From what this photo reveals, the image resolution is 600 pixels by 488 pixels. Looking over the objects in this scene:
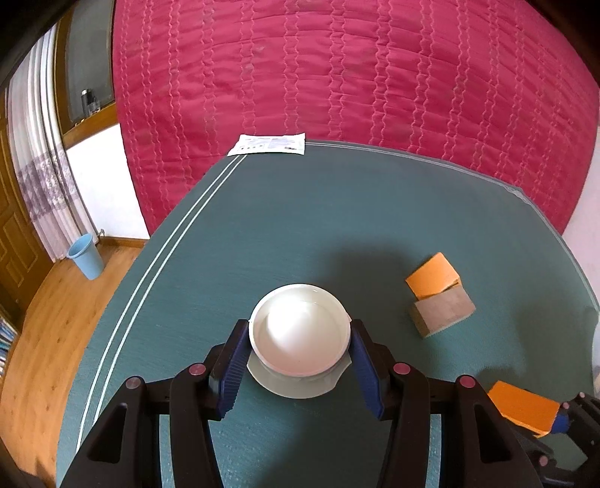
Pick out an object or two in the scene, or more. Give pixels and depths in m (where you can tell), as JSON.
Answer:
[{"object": "white bowl", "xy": [300, 329], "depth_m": 0.112}, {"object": "white saucer", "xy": [293, 389], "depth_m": 0.111}, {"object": "blue bin", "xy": [86, 255]}, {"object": "red quilted cloth", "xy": [338, 75], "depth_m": 0.376}, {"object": "white paper sheet", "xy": [268, 145], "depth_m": 0.414}, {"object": "held orange block", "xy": [521, 407]}]

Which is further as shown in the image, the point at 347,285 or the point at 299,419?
the point at 347,285

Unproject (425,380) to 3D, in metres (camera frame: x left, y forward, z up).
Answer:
(-0.045, 0.067, -0.042)

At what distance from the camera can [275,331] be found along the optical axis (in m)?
0.11

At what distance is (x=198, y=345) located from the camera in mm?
147

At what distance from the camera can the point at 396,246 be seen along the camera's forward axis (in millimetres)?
224

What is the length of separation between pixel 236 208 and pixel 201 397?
234 mm

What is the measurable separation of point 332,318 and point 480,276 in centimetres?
19.8

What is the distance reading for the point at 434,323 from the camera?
0.15m

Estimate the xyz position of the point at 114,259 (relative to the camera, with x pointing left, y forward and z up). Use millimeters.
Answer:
(1310, 1222, 31)

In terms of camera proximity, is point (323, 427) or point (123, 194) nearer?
point (323, 427)

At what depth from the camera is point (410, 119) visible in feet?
1.38

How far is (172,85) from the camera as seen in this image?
0.39 meters

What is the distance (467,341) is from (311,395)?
13.6cm

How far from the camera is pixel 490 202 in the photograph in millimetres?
321

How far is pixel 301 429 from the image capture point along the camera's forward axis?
0.11 meters

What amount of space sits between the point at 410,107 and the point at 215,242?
0.51 m

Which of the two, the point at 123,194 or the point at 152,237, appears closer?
the point at 152,237
